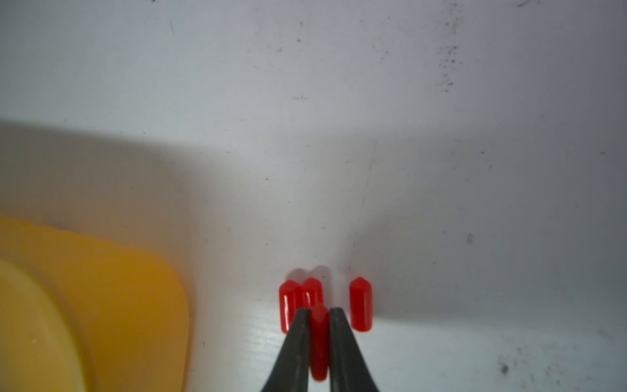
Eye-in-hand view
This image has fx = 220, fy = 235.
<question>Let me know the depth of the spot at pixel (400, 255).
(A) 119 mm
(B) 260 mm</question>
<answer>(A) 119 mm</answer>
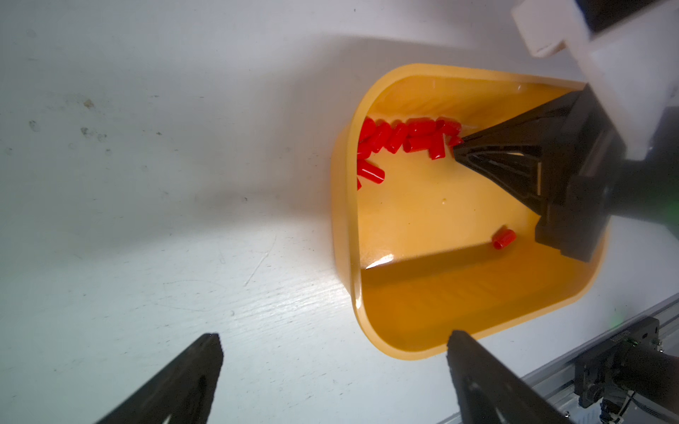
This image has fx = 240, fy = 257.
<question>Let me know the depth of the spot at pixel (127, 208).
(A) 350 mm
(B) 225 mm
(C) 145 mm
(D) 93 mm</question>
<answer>(C) 145 mm</answer>
